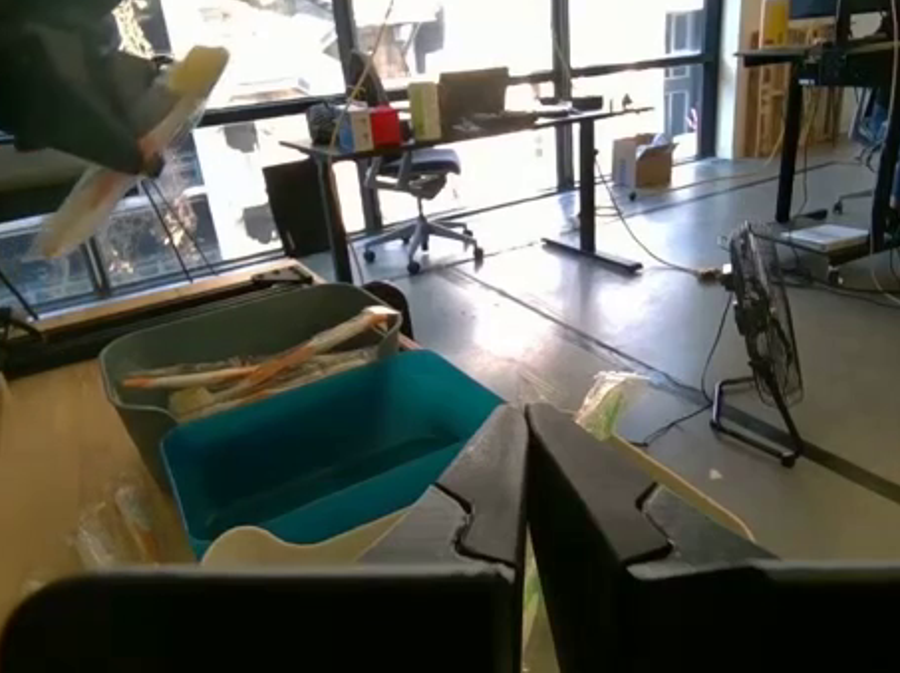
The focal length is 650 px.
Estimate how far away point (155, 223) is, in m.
3.427
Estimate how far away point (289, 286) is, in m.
0.767
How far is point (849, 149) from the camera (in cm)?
422.5
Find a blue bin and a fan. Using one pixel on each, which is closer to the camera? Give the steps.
Blue bin: at (306, 463), depth ~ 43.5 cm
Fan: at (751, 278), depth ~ 179.3 cm
Comparison: 43.5 < 179.3
Answer: blue bin
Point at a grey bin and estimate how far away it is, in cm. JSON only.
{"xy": [271, 324], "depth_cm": 54.7}
